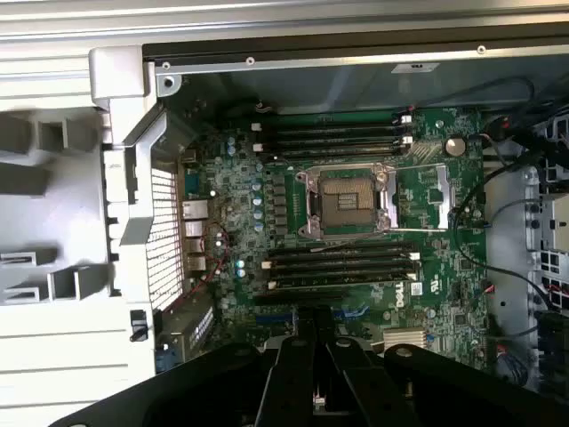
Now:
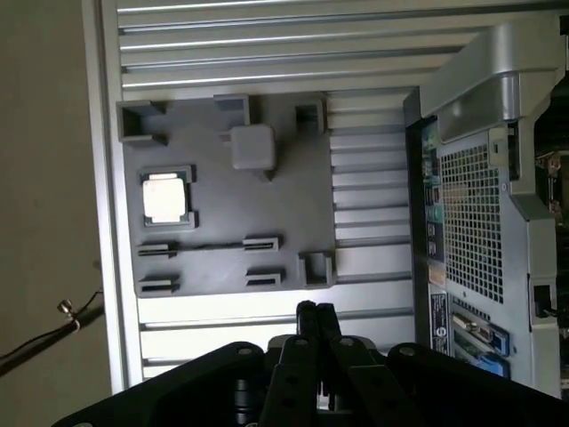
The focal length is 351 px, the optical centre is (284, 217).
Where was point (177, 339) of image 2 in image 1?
out of view
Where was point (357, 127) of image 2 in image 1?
hidden
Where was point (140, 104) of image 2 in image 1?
out of view
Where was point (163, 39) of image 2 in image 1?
out of view
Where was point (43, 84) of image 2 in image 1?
out of view
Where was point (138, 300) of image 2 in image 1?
out of view
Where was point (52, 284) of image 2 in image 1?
out of view
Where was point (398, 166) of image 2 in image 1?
hidden
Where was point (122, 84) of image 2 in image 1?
out of view
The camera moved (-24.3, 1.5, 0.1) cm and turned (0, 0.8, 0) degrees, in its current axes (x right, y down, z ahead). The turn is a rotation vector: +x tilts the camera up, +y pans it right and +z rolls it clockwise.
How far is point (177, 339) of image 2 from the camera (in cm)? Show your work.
In image 1: out of view, so can't triangulate
Depth: about 37.1 cm
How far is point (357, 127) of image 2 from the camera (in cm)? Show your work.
In image 1: hidden, so can't triangulate
Depth: about 36.3 cm
